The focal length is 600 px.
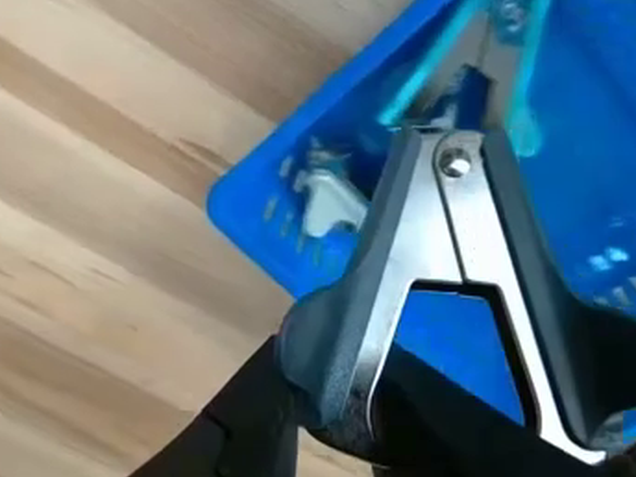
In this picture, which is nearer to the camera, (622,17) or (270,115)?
(622,17)

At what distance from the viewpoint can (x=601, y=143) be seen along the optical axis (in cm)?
20.1

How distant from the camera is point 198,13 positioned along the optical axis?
0.613ft

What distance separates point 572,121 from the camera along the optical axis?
198 mm

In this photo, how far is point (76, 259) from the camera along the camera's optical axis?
0.239 meters

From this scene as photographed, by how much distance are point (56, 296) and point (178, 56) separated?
0.399ft

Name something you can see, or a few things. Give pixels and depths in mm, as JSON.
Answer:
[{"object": "silver stapler remover", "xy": [463, 283], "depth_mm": 95}]

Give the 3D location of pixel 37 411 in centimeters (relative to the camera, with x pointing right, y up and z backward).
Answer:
(-14.2, -8.8, -29.1)

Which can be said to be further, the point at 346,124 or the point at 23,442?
the point at 23,442

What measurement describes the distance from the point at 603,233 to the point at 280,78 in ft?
0.411

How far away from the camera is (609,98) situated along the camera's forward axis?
0.632 feet

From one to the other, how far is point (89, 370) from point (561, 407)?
235 mm

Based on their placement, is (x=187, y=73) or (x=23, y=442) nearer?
(x=187, y=73)

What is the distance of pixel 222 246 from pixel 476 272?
15.2cm

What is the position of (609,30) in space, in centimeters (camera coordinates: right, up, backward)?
(7.7, 5.5, -16.6)

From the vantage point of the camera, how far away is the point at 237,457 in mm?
63

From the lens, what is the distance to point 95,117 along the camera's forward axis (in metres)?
0.206

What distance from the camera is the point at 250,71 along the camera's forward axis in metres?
0.196
